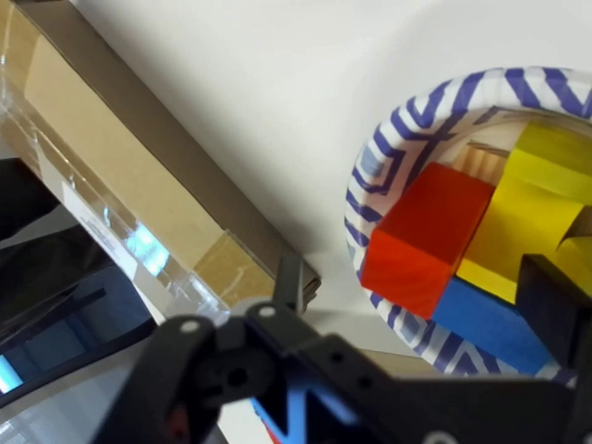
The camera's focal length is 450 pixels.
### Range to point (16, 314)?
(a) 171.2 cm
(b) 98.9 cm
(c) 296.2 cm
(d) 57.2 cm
b

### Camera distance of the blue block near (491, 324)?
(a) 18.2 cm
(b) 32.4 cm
a

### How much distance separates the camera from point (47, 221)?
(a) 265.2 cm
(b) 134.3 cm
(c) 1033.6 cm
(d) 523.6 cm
b

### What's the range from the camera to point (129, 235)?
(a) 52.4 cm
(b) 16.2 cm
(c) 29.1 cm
c

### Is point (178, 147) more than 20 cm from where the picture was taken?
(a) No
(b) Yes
b

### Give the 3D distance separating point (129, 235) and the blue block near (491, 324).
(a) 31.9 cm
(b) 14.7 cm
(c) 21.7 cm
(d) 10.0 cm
c

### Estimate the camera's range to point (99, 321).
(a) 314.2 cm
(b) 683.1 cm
a

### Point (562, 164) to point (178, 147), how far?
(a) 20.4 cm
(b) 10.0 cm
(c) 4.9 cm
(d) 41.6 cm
a

